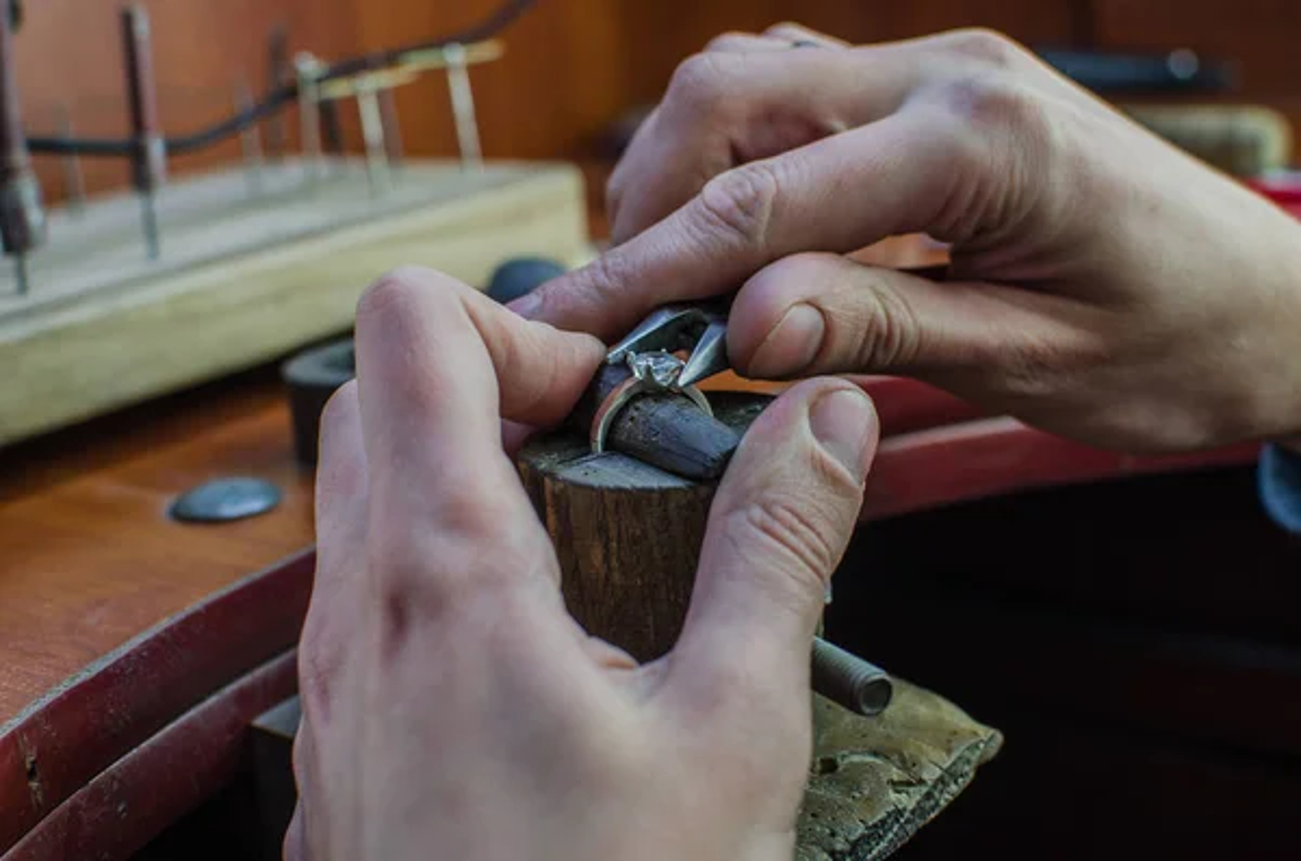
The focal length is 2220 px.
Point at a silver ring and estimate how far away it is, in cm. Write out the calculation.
Position in the image: (645, 384)
Edges: (593, 421), (684, 365)
Size in pixels = sqrt((684 - 593)^2 + (421 - 365)^2) = 107 px
True size: about 2.0 cm
Distance from the camera = focal length * true size / size in pixels = 2220 * 2.0 / 107 = 41.5 cm
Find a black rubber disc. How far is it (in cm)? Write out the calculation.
Position in the image: (315, 389)
Edges: (300, 460), (330, 343)
Size in pixels = sqrt((330 - 300)^2 + (460 - 343)^2) = 121 px
True size: about 2.8 cm
Distance from the camera = focal length * true size / size in pixels = 2220 * 2.8 / 121 = 51.4 cm
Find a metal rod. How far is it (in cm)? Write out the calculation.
Position in the image: (272, 85)
Edges: (272, 161), (278, 24)
Size in pixels = sqrt((278 - 272)^2 + (161 - 24)^2) = 137 px
True size: about 4.4 cm
Distance from the camera = focal length * true size / size in pixels = 2220 * 4.4 / 137 = 71.3 cm
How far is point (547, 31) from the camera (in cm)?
98.4
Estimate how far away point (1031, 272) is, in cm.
47.1
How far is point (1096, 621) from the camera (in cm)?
65.6
